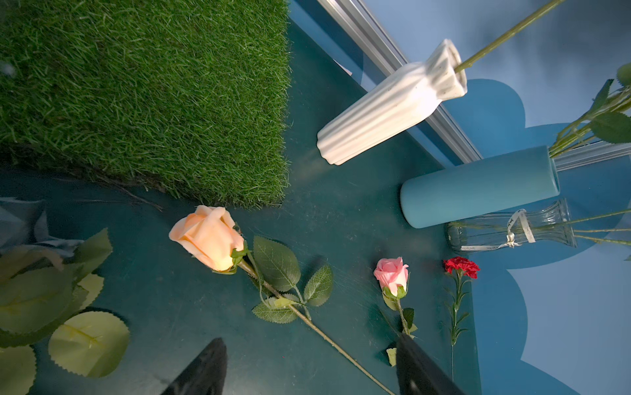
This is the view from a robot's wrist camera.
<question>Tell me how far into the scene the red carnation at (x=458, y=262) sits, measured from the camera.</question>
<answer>In camera coordinates, the red carnation at (x=458, y=262) has a depth of 49.2cm.</answer>
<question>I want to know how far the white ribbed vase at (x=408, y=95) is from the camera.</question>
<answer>The z-distance from the camera to the white ribbed vase at (x=408, y=95) is 21.6cm.</answer>
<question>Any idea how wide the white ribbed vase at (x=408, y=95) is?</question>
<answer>The real width of the white ribbed vase at (x=408, y=95) is roughly 5.4cm.</answer>
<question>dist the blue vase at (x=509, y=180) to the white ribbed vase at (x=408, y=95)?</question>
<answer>The straight-line distance between the blue vase at (x=509, y=180) and the white ribbed vase at (x=408, y=95) is 22.0cm.</answer>
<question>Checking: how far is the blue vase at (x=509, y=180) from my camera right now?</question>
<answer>The blue vase at (x=509, y=180) lies at roughly 31.4cm from the camera.</answer>
